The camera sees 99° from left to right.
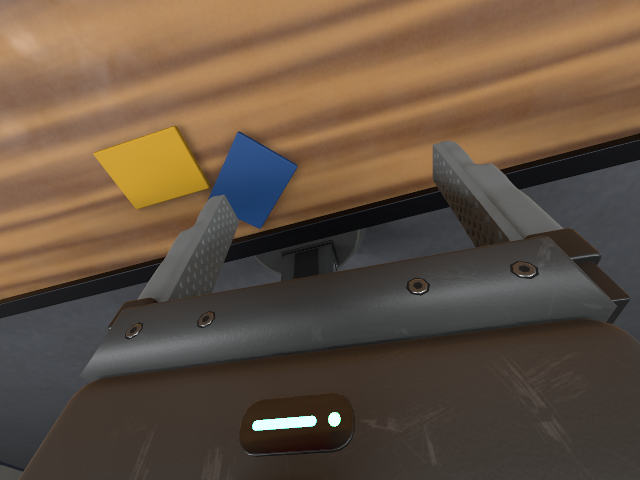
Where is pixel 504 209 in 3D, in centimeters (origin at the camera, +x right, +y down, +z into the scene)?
(5.8, -1.0, 8.7)

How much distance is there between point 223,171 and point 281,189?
7.5 cm

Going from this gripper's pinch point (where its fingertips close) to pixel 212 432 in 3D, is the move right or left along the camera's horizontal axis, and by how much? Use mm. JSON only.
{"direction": "left", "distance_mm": 21}

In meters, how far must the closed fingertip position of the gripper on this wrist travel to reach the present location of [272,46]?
0.215

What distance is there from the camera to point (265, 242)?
0.400m

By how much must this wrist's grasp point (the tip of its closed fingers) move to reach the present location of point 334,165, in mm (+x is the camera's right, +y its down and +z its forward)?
(15, -66, 202)

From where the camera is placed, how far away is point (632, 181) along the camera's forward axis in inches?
52.03

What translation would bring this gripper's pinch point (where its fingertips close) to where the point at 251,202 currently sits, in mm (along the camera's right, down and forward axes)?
(-95, -21, 220)

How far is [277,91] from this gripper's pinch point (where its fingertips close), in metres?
0.207

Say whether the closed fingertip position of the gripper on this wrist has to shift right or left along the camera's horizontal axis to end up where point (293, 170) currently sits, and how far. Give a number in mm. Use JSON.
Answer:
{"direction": "left", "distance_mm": 37}

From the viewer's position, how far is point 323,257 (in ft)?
3.603

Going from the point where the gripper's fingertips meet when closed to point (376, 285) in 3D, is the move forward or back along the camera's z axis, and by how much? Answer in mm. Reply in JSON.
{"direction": "back", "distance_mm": 88}

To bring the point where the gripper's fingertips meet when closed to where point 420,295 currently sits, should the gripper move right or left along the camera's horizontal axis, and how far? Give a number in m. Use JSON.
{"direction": "right", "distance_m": 0.017}

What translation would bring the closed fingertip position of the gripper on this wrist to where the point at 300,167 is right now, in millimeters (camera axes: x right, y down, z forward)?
(-28, -64, 202)

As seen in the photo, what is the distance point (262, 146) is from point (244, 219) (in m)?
0.107

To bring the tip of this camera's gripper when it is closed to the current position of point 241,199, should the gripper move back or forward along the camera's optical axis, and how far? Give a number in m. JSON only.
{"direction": "forward", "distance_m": 0.217}

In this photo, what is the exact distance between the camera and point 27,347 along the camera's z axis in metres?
1.949

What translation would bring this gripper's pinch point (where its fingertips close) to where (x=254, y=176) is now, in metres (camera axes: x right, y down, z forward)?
(-0.086, -0.051, 0.199)

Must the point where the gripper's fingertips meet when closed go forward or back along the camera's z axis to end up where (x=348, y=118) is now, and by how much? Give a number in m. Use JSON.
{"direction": "forward", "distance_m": 0.169}
